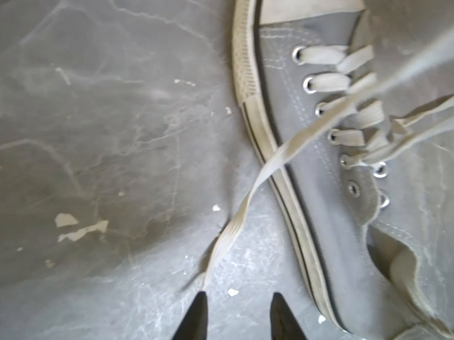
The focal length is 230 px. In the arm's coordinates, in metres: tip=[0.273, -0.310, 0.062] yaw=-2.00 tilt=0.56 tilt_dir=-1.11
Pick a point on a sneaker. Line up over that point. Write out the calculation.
Sneaker: at (365, 218)
Where the gripper would land: (203, 255)
Error right in the picture ≈ 0.079 m
Error up in the picture ≈ 0.027 m
Picture right, in the arm's axes = (cos(yaw), sin(yaw)) = (cos(-2.00), sin(-2.00)) = (-0.416, -0.909)
Picture up, in the arm's axes = (-sin(yaw), cos(yaw)) = (0.909, -0.416)
Move = error right × picture right + error up × picture up = 0.079 × (-0.416, -0.909) + 0.027 × (0.909, -0.416) = (-0.008, -0.083) m
New position = tip + move = (0.273, -0.310) + (-0.008, -0.083) = (0.265, -0.393) m
Length of the move = √((-0.008)² + (-0.083)²) = 0.083 m
Lined up before moving (within 0.02 m)? 0.083 ≥ 0.02, so no
